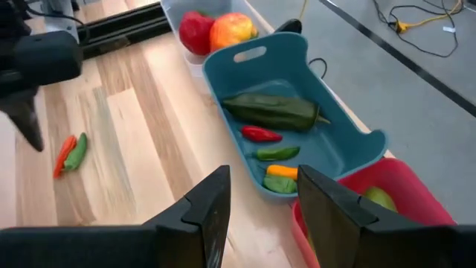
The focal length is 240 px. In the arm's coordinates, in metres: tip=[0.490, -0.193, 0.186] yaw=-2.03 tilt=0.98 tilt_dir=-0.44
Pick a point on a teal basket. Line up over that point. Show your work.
Teal basket: pixel (297, 141)
Spot straight below the gripper: (257, 251)
Offset right in the image ≈ 0.058 m
Offset up in the image ≈ 0.133 m
Image right, in the arm's axes = (cos(yaw), sin(yaw)) = (cos(-2.03), sin(-2.03)) = (-0.443, -0.896)
Image up, in the arm's axes = (-sin(yaw), cos(yaw)) = (0.896, -0.443)
Move = offset right × image right + offset up × image up = 0.058 × (-0.443, -0.896) + 0.133 × (0.896, -0.443) = (0.093, -0.111) m
New position = tip + move = (0.490, -0.193) + (0.093, -0.111) = (0.583, -0.304) m
Distance to move = √(0.093² + (-0.111)²) = 0.145 m
Lined up already (within 0.02 m)? 0.145 ≥ 0.02, so no
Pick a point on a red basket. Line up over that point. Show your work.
Red basket: pixel (401, 195)
Spot straight below the gripper: (257, 251)
Offset right in the image ≈ 0.149 m
Offset up in the image ≈ 0.045 m
Image right, in the arm's axes = (cos(yaw), sin(yaw)) = (cos(-2.03), sin(-2.03)) = (-0.443, -0.896)
Image up, in the arm's axes = (-sin(yaw), cos(yaw)) = (0.896, -0.443)
Move = offset right × image right + offset up × image up = 0.149 × (-0.443, -0.896) + 0.045 × (0.896, -0.443) = (-0.026, -0.153) m
New position = tip + move = (0.490, -0.193) + (-0.026, -0.153) = (0.464, -0.346) m
Distance to move = √((-0.026)² + (-0.153)²) = 0.155 m
Lined up already (within 0.02 m)? 0.155 ≥ 0.02, so no
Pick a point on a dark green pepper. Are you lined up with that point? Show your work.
Dark green pepper: pixel (271, 111)
Spot straight below the gripper: (257, 251)
Offset right in the image ≈ 0.024 m
Offset up in the image ≈ 0.160 m
Image right, in the arm's axes = (cos(yaw), sin(yaw)) = (cos(-2.03), sin(-2.03)) = (-0.443, -0.896)
Image up, in the arm's axes = (-sin(yaw), cos(yaw)) = (0.896, -0.443)
Move = offset right × image right + offset up × image up = 0.024 × (-0.443, -0.896) + 0.160 × (0.896, -0.443) = (0.133, -0.092) m
New position = tip + move = (0.490, -0.193) + (0.133, -0.092) = (0.623, -0.285) m
Distance to move = √(0.133² + (-0.092)²) = 0.162 m
Lined up (within 0.02 m)? 0.162 ≥ 0.02, so no
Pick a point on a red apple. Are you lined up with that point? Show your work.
Red apple: pixel (195, 32)
Spot straight below the gripper: (257, 251)
Offset right in the image ≈ -0.084 m
Offset up in the image ≈ 0.289 m
Image right, in the arm's axes = (cos(yaw), sin(yaw)) = (cos(-2.03), sin(-2.03)) = (-0.443, -0.896)
Image up, in the arm's axes = (-sin(yaw), cos(yaw)) = (0.896, -0.443)
Move = offset right × image right + offset up × image up = -0.084 × (-0.443, -0.896) + 0.289 × (0.896, -0.443) = (0.296, -0.053) m
New position = tip + move = (0.490, -0.193) + (0.296, -0.053) = (0.786, -0.246) m
Distance to move = √(0.296² + (-0.053)²) = 0.301 m
Lined up (within 0.02 m)? 0.301 ≥ 0.02, so no
